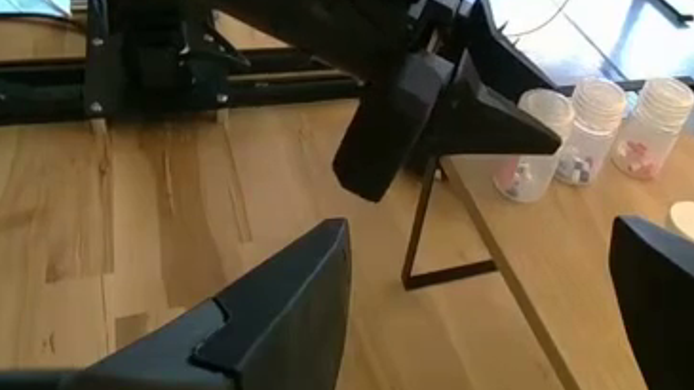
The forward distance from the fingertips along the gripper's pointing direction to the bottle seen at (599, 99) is 9.8 in.
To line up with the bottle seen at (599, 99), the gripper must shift right.
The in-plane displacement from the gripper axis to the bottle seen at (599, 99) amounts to 3.4 in right and 2.0 in down.
